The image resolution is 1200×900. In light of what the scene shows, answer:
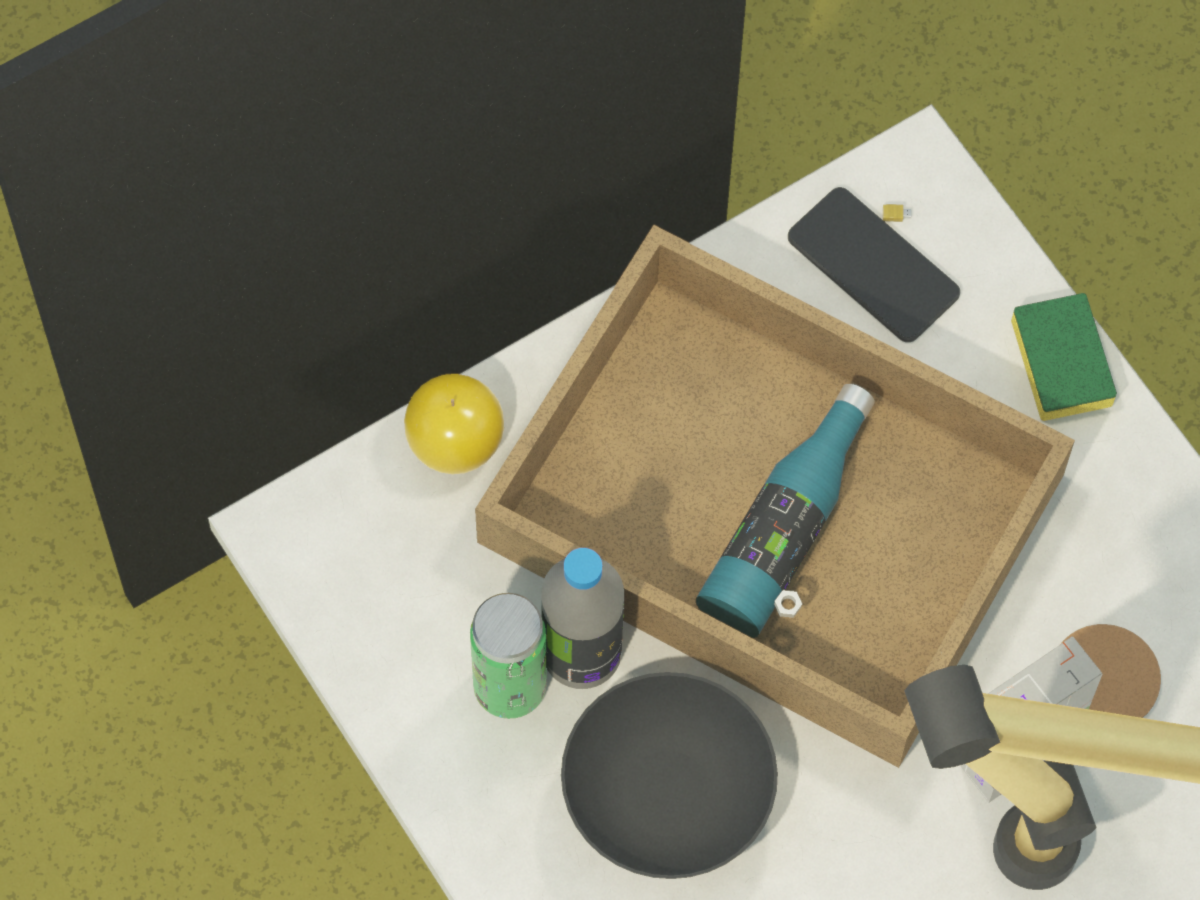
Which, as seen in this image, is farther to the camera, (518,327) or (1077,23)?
(1077,23)

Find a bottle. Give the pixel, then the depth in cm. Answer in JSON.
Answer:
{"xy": [783, 521], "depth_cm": 304.1}

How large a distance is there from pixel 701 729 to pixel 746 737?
0.042 m

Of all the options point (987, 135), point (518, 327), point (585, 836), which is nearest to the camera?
point (585, 836)

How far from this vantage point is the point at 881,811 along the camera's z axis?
3.009 meters

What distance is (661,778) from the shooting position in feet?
9.889

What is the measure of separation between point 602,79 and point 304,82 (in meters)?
0.429

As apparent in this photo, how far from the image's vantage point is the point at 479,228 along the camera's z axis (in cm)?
368.3

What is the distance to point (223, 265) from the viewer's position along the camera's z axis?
3426mm

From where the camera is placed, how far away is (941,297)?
10.446 ft

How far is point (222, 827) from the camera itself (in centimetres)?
388.6

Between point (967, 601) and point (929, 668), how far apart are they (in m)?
0.067

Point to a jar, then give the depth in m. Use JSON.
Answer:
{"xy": [508, 655], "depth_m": 2.906}

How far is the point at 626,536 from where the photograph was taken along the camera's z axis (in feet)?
10.169

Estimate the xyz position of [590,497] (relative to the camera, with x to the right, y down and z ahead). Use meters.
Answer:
(-0.008, 0.040, 3.113)

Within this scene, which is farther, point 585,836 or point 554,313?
point 554,313

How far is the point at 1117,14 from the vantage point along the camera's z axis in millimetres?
4284

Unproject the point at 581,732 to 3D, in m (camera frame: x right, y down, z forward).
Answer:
(-0.015, 0.228, 2.987)

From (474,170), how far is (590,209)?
261 millimetres
